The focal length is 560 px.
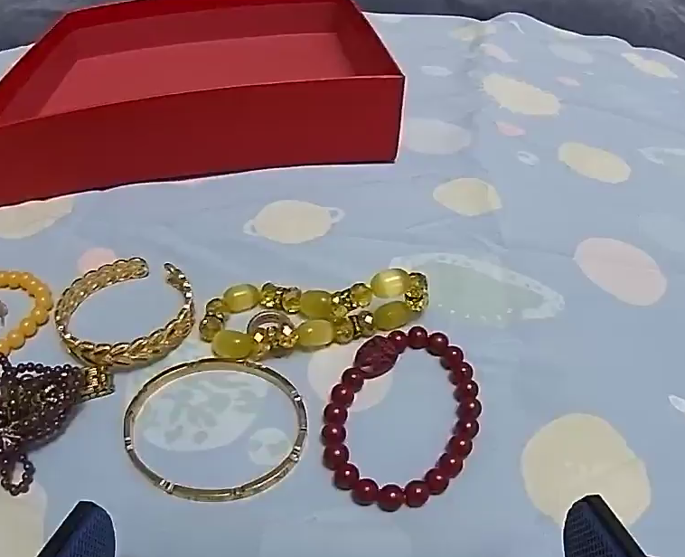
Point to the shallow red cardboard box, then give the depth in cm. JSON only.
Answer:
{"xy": [192, 114], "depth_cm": 26.2}

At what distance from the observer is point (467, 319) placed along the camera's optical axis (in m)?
0.214

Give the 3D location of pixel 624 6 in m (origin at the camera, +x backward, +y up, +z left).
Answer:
(-0.922, 0.559, -0.552)

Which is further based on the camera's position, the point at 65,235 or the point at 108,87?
the point at 108,87

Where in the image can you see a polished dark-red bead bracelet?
(401, 419)

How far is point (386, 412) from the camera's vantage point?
0.182 metres

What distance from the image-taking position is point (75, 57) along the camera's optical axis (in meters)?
0.430

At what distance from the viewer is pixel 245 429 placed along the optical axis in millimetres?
176

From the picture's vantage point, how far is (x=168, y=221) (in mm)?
257

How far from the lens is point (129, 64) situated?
1.375 feet

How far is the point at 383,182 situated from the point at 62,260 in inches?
6.34

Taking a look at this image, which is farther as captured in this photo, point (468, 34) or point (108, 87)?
point (468, 34)

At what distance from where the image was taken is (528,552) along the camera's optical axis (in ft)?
0.473

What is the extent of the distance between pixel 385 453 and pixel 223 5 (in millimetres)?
411

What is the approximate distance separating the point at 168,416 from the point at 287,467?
4.5 centimetres

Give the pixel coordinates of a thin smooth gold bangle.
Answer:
(215, 429)

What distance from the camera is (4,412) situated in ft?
0.531

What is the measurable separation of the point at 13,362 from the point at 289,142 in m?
0.169

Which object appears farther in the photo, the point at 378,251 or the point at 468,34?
the point at 468,34

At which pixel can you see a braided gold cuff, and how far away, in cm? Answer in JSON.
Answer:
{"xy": [126, 315], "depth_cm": 21.2}

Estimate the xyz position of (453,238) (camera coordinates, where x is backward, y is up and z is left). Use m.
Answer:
(-0.251, 0.019, -0.050)
